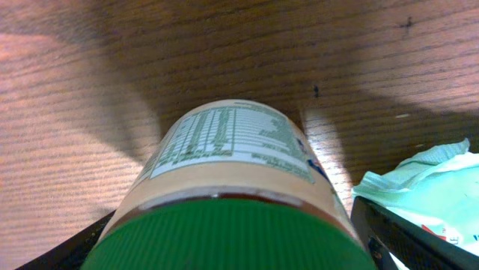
Using the camera on the wrist, should the hand be nudged up or down to point right at the pale green plastic packet? Tell me briefly.

Nudge it up.

Left or right: where is the pale green plastic packet relative to the jaws? Tell me briefly.

Hmm, right.

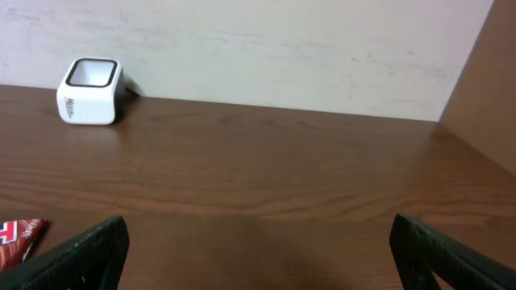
Left or right: where is the red packet relative to the jaws? Tell me briefly.

Hmm, left.

